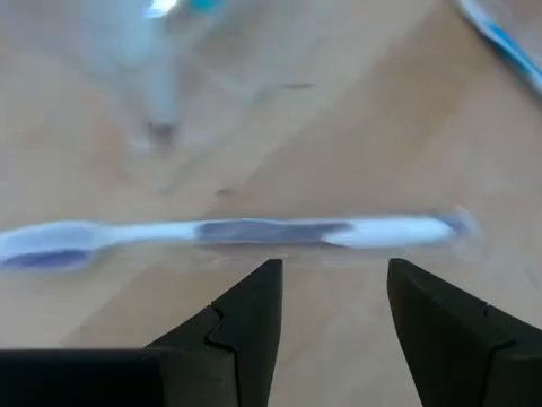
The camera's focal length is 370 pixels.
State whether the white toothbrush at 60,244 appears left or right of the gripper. left
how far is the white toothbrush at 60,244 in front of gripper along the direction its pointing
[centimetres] 1.8 cm
